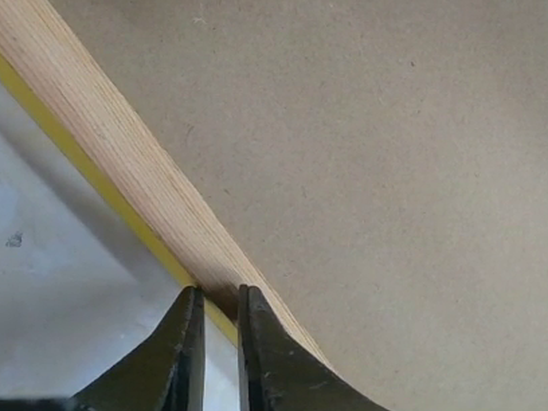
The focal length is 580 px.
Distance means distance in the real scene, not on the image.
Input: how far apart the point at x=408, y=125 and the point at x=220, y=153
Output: Approximately 2.8 inches
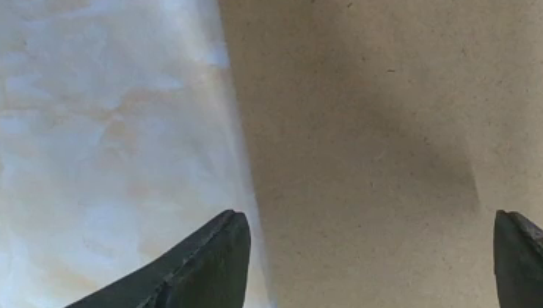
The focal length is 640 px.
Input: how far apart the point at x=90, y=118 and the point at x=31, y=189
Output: Approximately 1.1 inches
